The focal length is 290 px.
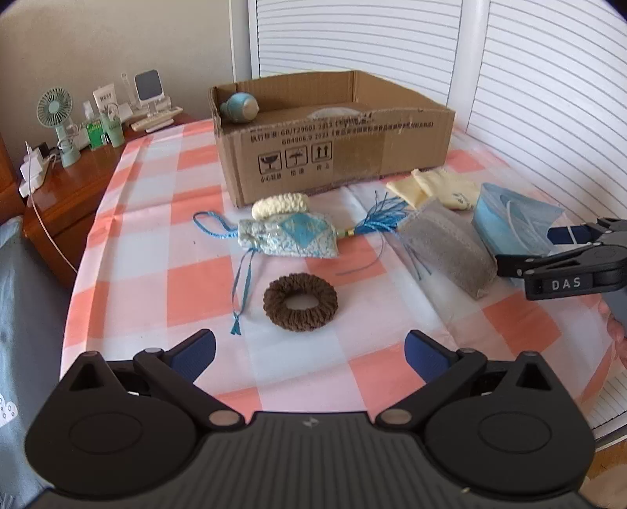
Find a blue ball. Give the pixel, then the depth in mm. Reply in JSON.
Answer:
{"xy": [239, 108], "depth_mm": 355}

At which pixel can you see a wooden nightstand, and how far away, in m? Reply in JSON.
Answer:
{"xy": [75, 184], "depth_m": 0.442}

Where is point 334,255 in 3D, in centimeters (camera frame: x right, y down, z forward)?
(1.8, -0.6, 21.6)

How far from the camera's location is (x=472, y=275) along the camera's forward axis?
0.200 meters

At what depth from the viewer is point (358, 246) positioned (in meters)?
0.236

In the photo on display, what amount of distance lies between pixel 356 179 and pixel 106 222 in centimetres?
27.3

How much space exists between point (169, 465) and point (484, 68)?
58.7 centimetres

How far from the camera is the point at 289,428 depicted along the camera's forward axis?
57mm

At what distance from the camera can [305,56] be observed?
0.687m

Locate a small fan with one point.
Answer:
[59, 114]

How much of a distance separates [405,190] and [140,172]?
0.329m

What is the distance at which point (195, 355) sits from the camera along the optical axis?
4.39 inches

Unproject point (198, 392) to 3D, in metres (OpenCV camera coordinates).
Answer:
(-0.031, 0.036, 0.071)

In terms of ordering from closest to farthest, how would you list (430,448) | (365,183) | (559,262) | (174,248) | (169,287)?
(430,448) < (559,262) < (169,287) < (174,248) < (365,183)

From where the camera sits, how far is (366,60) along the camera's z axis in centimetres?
56.2

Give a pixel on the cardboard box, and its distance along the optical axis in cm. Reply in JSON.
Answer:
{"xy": [333, 153], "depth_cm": 25.8}

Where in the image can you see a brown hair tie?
(300,302)

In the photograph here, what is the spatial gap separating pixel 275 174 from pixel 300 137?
0.135 feet

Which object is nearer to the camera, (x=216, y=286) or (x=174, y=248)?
(x=216, y=286)

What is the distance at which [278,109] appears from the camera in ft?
1.425

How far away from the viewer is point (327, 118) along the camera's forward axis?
0.753ft
